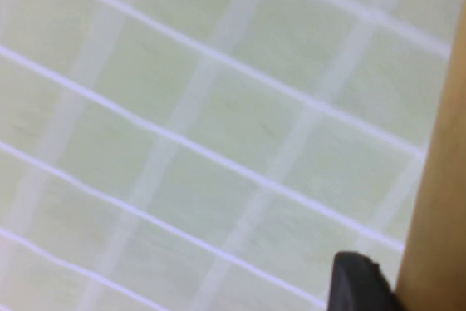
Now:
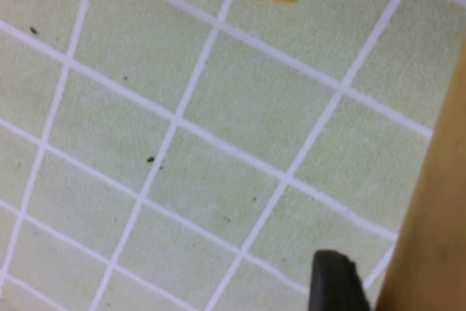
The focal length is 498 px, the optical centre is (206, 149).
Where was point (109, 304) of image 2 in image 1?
out of view
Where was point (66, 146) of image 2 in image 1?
out of view
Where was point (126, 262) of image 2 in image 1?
out of view
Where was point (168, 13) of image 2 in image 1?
out of view
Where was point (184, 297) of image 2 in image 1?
out of view
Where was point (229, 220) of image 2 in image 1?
[26, 131]
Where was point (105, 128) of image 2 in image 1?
out of view
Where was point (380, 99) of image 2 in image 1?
[135, 4]
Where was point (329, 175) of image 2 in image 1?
[105, 78]
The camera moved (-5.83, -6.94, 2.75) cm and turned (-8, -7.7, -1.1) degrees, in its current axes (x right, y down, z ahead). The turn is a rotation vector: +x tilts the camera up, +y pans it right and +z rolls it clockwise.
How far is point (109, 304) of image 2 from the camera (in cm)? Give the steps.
In image 1: out of view, so can't triangulate
Depth: about 23.7 cm
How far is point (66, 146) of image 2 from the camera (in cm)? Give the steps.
In image 1: out of view, so can't triangulate
Depth: about 20.8 cm
